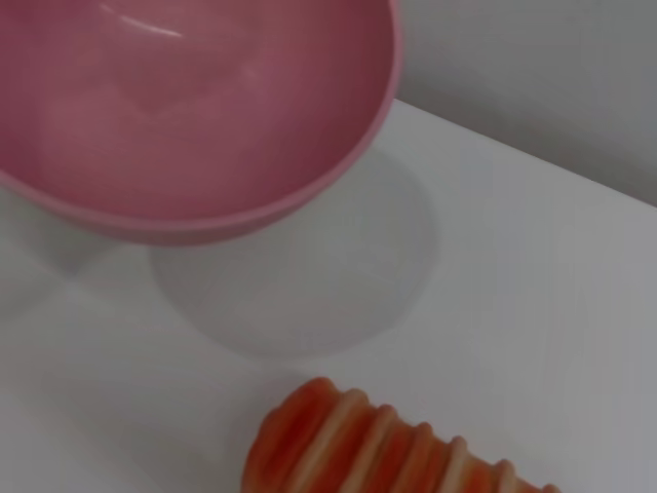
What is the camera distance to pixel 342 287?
1.023 feet

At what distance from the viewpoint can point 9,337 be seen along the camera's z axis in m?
0.277

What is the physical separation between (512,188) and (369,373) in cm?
15.7

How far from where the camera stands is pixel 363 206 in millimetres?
349

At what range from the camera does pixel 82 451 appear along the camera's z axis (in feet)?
0.815

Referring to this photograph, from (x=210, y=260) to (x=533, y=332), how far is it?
16.4cm

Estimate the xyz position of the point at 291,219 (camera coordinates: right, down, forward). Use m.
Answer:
(-0.024, -0.016, 0.338)

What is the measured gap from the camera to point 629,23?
1.088 feet

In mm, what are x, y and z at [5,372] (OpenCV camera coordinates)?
(-140, 53, 266)

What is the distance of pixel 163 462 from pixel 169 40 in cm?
17.2

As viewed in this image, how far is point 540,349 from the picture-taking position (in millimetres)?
300

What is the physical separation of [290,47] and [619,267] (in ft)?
0.699

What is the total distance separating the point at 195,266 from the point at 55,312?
2.60 inches

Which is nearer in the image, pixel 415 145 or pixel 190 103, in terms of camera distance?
pixel 190 103

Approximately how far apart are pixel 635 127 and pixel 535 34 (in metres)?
0.081

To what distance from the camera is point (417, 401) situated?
276 millimetres

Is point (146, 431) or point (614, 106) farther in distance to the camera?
point (614, 106)

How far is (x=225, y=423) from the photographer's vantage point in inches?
10.29

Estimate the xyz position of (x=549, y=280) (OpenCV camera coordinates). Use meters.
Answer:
(0.112, 0.017, 0.328)

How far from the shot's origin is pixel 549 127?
15.68 inches
